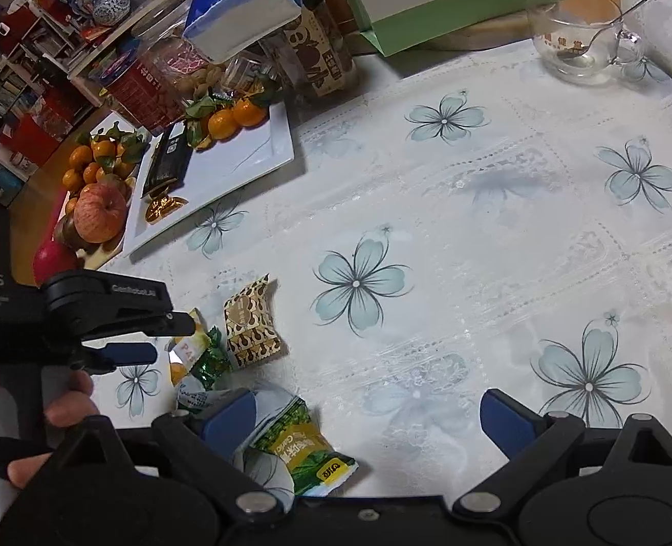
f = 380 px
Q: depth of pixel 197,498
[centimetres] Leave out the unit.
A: 5.3
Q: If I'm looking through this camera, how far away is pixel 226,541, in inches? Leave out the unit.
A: 1.8
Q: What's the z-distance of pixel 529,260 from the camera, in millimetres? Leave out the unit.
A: 242
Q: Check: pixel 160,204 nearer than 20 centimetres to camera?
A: No.
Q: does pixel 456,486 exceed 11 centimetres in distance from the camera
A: Yes.
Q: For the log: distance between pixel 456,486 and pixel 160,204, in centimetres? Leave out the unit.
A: 44.1
